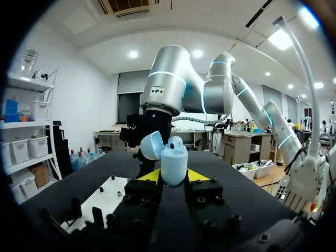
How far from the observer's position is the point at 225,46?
162.8cm

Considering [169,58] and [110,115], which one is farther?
[110,115]

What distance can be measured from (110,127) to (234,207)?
333.9 cm

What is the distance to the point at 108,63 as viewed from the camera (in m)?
2.104

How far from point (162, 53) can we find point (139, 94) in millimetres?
3072

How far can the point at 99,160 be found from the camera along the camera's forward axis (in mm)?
475

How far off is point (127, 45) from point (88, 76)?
116.7 centimetres

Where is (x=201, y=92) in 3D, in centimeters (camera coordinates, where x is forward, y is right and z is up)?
(27.9, 7.6, 9.5)

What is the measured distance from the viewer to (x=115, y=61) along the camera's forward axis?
210.4cm

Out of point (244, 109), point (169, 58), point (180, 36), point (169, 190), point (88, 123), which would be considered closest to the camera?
point (169, 58)

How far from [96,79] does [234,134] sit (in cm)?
329.5

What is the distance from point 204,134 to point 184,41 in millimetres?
2120

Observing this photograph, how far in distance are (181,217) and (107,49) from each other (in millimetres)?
2694

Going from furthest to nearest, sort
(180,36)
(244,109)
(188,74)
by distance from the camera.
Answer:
(244,109) > (180,36) > (188,74)

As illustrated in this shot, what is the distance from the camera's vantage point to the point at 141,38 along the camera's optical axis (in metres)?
1.500

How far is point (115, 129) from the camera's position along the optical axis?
2.885m

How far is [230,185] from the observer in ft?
0.916

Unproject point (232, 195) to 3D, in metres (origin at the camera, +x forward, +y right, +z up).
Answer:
(0.225, 0.160, -0.181)

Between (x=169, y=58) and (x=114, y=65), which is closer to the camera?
(x=169, y=58)

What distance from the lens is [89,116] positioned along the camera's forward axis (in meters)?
1.995

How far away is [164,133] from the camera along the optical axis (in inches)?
8.77

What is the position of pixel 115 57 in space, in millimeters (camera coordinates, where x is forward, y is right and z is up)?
(1943, -1354, 1663)

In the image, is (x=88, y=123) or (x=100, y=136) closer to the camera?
(x=88, y=123)
